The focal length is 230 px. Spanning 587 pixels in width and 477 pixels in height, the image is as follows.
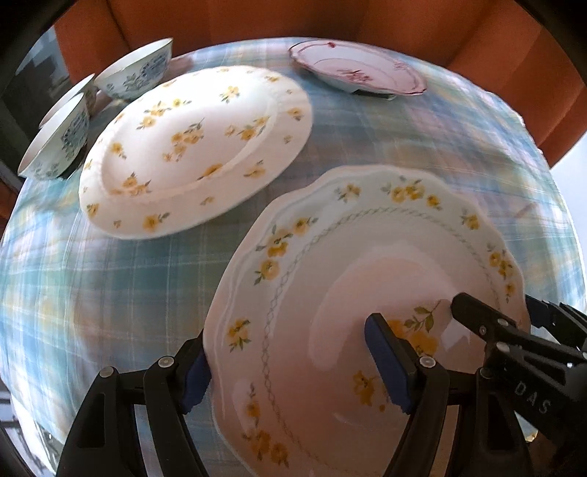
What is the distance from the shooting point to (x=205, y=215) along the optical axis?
109mm

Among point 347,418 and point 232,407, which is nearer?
point 232,407

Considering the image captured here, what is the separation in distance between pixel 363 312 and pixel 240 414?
0.271ft

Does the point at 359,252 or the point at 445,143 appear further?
the point at 445,143

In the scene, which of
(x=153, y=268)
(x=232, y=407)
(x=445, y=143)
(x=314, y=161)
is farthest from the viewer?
(x=445, y=143)

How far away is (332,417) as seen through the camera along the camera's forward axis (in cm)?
9.7

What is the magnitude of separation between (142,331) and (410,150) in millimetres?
265

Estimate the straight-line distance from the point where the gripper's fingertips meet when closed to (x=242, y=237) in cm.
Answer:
5.9

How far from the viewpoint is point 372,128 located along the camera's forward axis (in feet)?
0.602

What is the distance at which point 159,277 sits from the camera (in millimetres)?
129

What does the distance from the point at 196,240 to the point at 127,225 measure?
0.049 metres

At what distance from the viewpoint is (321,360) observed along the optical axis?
0.358 feet

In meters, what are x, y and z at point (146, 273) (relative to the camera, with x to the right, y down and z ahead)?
(-0.101, 0.011, 0.130)

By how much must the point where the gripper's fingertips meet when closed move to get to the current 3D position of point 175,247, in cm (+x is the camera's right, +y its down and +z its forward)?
(-8.0, -4.2, 0.6)

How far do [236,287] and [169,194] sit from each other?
0.076 metres

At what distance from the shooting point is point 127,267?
0.426ft

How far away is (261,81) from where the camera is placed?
15.7 centimetres

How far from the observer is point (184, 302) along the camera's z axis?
4.96 inches

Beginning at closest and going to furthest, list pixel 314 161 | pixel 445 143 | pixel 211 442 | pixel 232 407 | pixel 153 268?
1. pixel 232 407
2. pixel 211 442
3. pixel 153 268
4. pixel 314 161
5. pixel 445 143

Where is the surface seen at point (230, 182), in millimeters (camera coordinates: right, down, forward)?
(-36, -41, 117)

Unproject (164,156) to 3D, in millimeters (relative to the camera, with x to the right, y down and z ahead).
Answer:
(-110, -85, 155)

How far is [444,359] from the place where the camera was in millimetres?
110

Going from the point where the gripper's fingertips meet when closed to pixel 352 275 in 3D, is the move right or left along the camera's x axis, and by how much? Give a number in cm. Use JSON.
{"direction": "right", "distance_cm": 3.3}

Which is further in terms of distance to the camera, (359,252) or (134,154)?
(134,154)

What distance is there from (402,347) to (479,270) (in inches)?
3.81

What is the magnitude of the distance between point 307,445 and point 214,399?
0.055m

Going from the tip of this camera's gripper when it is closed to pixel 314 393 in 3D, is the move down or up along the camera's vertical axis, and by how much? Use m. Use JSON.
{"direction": "down", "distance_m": 0.035}
